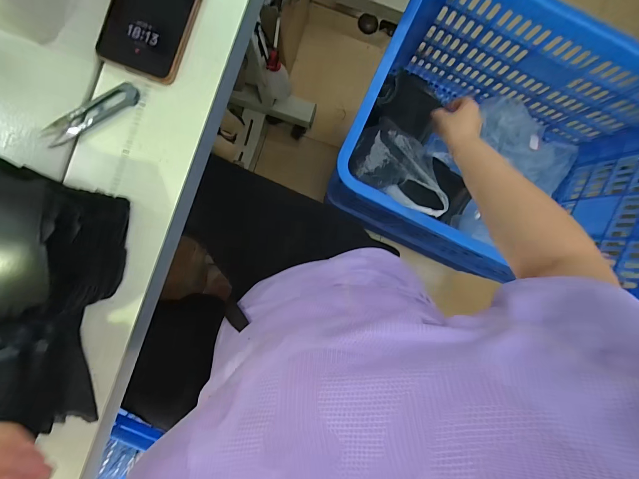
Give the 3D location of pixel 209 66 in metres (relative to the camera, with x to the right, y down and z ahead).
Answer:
(-0.111, -0.174, 0.304)

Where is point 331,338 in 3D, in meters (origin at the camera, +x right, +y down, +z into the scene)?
(0.007, 0.059, 0.179)

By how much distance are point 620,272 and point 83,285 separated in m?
0.841

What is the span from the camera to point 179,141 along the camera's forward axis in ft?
0.998

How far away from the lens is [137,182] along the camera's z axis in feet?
1.006

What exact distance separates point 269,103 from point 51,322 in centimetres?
81.7

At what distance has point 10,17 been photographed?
260 mm

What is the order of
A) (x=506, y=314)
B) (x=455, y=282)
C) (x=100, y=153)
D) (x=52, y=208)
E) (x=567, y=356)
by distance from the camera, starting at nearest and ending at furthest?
(x=567, y=356), (x=506, y=314), (x=52, y=208), (x=100, y=153), (x=455, y=282)

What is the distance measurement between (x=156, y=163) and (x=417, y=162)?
0.411 metres

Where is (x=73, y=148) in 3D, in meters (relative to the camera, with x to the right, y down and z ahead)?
(-0.246, -0.091, 0.302)

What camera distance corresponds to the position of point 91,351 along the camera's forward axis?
0.308m

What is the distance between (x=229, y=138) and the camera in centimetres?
56.9

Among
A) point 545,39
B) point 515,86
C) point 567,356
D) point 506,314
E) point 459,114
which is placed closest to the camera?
point 567,356

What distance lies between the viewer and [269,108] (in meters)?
0.927

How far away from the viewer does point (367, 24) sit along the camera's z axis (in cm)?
103.7

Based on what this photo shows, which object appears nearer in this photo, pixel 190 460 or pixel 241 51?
pixel 190 460

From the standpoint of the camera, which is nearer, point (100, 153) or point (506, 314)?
point (506, 314)

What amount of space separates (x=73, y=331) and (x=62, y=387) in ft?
0.192

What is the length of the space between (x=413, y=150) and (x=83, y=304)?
520 millimetres

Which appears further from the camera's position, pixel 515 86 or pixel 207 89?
pixel 515 86

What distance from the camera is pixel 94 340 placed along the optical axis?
0.307 metres

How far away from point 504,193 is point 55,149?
0.480 meters

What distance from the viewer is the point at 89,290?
0.285m
